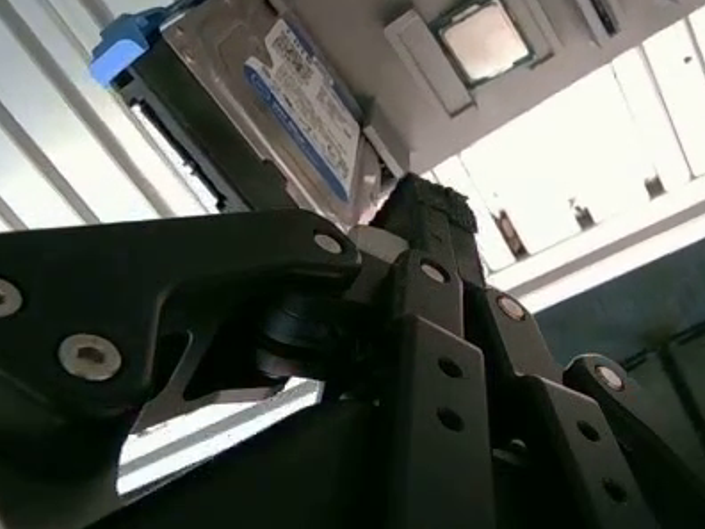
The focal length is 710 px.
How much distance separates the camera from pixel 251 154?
208 millimetres

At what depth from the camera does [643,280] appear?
133.8 centimetres

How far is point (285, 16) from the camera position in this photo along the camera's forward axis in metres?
0.31

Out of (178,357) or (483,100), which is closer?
(178,357)

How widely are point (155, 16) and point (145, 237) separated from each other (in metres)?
0.13

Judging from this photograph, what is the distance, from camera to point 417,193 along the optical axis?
166mm

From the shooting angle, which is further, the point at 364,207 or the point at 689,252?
the point at 689,252

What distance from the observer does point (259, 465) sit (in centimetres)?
7.8

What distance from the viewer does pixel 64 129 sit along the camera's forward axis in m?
0.38

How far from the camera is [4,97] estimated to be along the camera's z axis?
14.48 inches

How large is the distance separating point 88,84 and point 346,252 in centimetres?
29.2

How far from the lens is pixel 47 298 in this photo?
3.18 inches

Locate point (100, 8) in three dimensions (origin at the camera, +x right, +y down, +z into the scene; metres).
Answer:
(-0.121, -0.124, 0.342)

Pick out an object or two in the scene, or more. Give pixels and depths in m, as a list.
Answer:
- disk (287, 104): 0.250 m

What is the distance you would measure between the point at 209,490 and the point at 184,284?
0.100 ft

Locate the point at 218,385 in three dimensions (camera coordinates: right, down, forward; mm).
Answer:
(-20, 18, 109)

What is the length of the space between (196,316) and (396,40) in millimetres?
252

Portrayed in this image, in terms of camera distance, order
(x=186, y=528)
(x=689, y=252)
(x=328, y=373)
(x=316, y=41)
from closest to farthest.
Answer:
(x=186, y=528) → (x=328, y=373) → (x=316, y=41) → (x=689, y=252)
